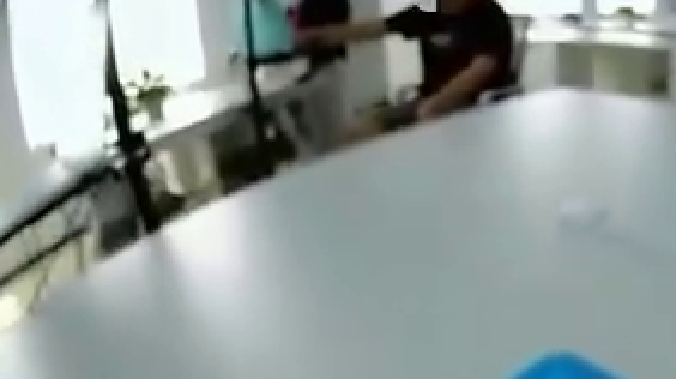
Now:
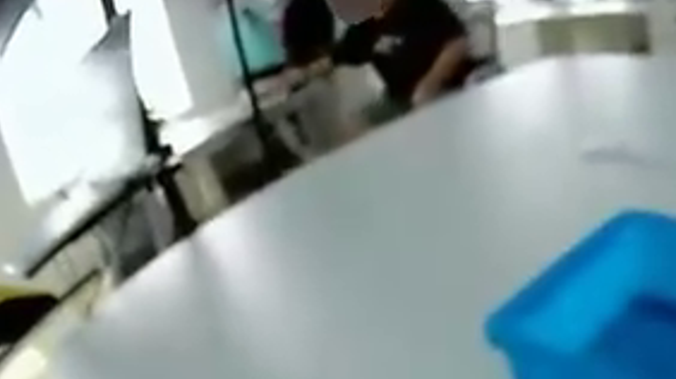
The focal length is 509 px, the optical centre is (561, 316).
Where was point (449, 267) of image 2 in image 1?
[367, 356]
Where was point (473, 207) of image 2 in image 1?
[416, 274]
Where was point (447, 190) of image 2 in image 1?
[396, 244]
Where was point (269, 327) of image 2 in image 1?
out of view
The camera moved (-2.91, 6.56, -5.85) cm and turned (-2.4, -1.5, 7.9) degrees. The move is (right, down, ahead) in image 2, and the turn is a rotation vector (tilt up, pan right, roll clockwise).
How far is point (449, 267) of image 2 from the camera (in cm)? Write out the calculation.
Match in image 1: (367, 356)
Lens distortion: too large to triangulate
Depth ≈ 37.4 cm
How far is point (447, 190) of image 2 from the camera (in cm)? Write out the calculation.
Match in image 1: (396, 244)
Lens distortion: too large to triangulate
Depth ≈ 49.9 cm
